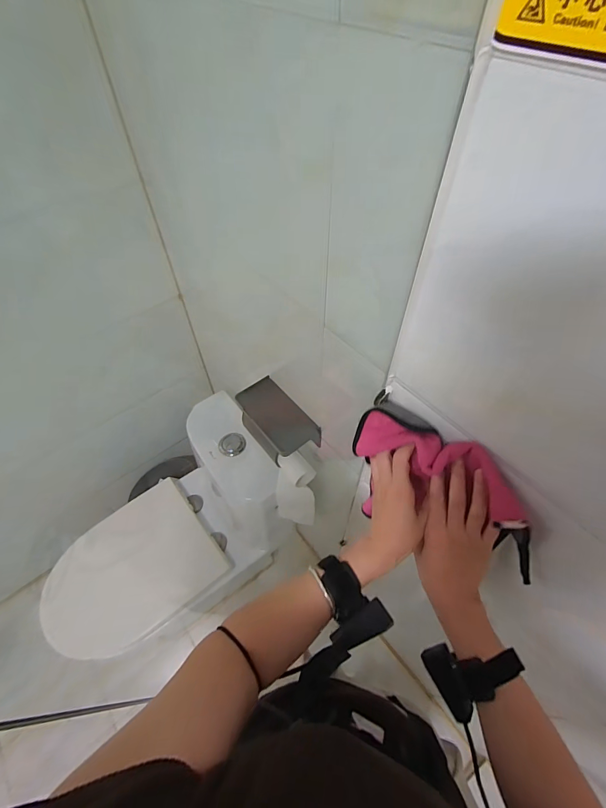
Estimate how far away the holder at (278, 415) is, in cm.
76.9
